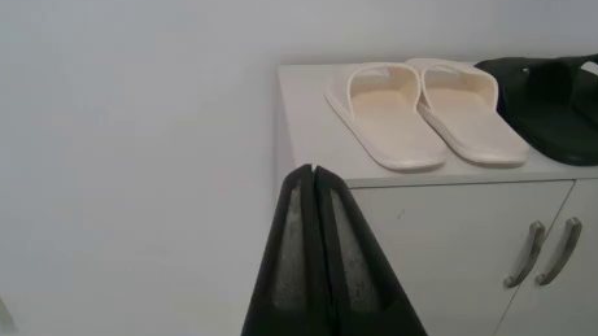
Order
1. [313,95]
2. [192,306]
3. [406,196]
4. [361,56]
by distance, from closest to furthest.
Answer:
[406,196] < [313,95] < [361,56] < [192,306]

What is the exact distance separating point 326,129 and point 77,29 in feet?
0.97

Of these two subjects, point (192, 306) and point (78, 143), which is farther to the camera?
point (192, 306)

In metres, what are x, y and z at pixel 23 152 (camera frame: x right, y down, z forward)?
(-0.340, -0.020, 0.499)

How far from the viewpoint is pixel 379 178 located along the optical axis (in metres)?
0.30

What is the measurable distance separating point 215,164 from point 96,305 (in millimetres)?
336

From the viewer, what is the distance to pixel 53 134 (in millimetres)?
494

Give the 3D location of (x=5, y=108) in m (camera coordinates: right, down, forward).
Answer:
(-0.340, -0.070, 0.470)

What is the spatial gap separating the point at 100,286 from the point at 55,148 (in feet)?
0.81

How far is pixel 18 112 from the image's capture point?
47.4cm

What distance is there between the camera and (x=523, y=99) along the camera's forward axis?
39.0cm

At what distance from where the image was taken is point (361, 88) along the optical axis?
372mm

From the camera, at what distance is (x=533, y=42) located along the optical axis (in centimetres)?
53.4

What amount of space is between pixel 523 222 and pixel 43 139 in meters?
0.52

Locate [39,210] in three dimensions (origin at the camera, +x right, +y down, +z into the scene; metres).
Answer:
(-0.353, 0.058, 0.544)

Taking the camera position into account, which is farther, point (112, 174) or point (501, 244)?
point (112, 174)

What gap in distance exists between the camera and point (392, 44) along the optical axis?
505 millimetres

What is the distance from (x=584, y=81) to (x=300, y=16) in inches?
11.60

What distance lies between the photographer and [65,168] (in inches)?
20.37

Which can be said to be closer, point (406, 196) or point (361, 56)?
point (406, 196)

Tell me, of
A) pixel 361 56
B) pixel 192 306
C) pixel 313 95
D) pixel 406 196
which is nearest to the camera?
pixel 406 196

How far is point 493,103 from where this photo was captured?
375mm

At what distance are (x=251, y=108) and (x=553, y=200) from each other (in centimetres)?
32.9
